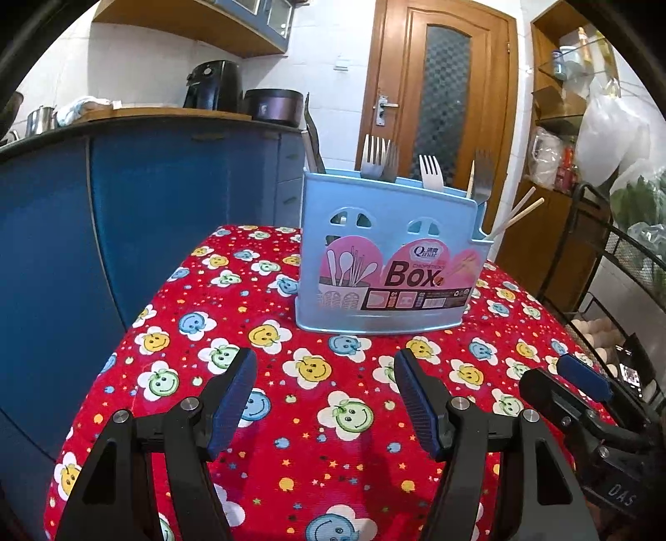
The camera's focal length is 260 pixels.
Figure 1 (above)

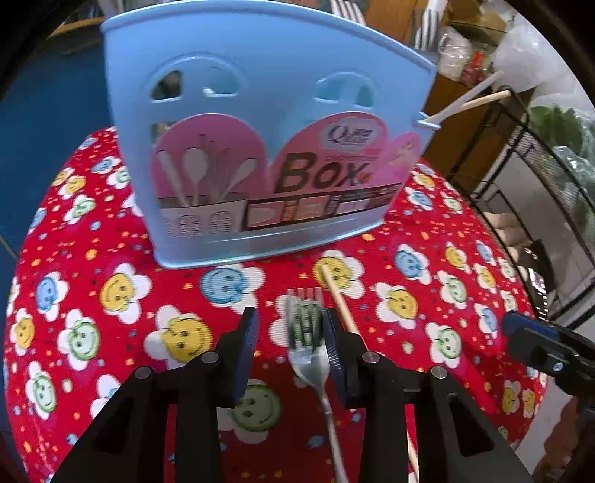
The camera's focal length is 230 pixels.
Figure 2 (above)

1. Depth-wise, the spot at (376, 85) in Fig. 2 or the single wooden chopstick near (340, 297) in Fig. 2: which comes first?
the spot at (376, 85) in Fig. 2
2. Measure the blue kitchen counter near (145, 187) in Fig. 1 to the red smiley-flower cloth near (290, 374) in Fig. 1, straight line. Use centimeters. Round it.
53 cm
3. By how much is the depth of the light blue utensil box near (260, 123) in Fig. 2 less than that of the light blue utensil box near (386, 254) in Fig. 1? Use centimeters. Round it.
13 cm
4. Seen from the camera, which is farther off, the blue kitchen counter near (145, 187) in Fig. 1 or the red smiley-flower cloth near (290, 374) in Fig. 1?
the blue kitchen counter
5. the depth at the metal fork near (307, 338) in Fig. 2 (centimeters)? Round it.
13 cm
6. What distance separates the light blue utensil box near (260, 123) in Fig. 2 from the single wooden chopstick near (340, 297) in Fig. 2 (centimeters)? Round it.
11 cm
